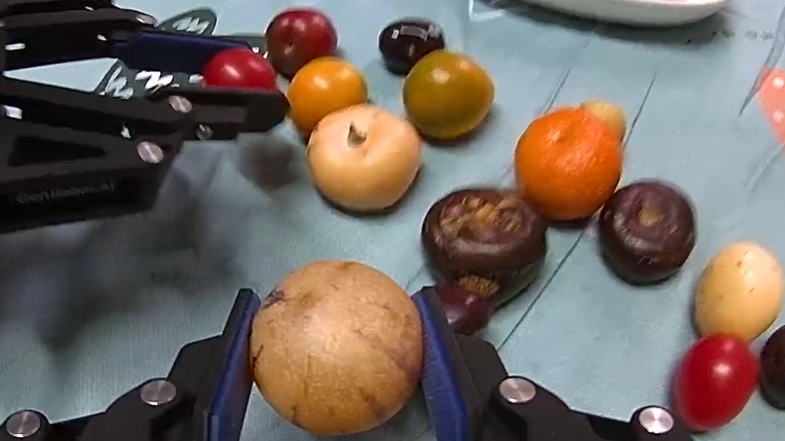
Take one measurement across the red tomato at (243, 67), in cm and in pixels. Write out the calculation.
Actual span ≈ 2.6 cm
Opposite edges: (204, 66), (272, 68)
Apparent span = √((272 - 204)² + (68 - 66)²) = 68 px
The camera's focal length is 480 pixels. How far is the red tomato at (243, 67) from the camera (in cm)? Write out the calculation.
Depth = focal length · actual span / apparent span = 480 · 2.6 / 68 = 18.4 cm
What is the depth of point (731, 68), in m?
0.22
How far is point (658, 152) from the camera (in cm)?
18.9
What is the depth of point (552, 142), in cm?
16.7
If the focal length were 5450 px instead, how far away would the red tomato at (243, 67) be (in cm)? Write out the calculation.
Depth = focal length · actual span / apparent span = 5450 · 2.6 / 68 = 208.4 cm
